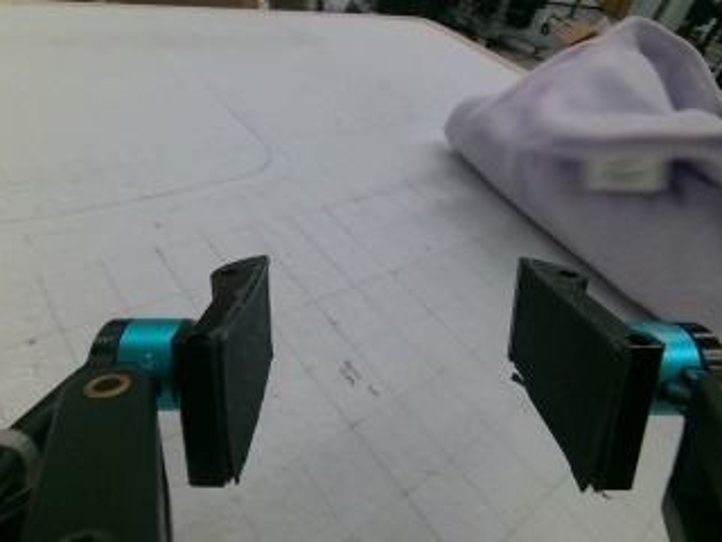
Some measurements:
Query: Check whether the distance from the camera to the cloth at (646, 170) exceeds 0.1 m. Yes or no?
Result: Yes.
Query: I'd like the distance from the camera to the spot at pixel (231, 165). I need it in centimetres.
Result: 23.4 cm.
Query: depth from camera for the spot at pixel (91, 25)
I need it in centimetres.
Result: 31.5 cm.
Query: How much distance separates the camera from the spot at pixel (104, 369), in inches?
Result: 2.7 in.
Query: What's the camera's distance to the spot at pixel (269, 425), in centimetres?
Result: 14.0 cm.
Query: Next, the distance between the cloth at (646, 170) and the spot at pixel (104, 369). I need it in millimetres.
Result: 227 mm.
